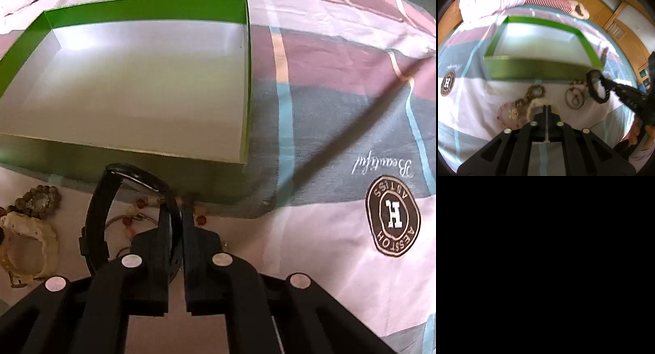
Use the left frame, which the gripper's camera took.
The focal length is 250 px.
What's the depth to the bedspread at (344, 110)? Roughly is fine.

I'd estimate 25 centimeters.

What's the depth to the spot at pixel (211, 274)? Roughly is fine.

I'd estimate 8 centimeters.

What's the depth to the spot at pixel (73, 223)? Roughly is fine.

I'd estimate 19 centimeters.

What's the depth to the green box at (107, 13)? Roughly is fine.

I'd estimate 24 centimeters.

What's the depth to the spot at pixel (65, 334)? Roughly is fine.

I'd estimate 5 centimeters.

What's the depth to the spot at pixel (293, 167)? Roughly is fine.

I'd estimate 22 centimeters.

